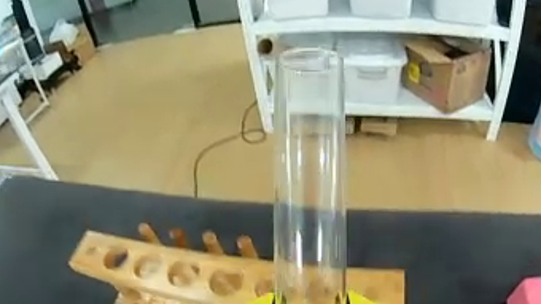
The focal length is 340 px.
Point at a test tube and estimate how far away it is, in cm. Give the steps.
Pixel: (309, 220)
Opposite edges: (276, 298), (345, 298)
Span in the image = 345 − 276 = 69 px
True span ≈ 2.1 cm
Depth = focal length × true span / span in the image = 340 × 2.1 / 69 = 10.3 cm
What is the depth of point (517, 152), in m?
1.46
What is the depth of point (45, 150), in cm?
187.6
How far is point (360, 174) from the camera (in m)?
1.46
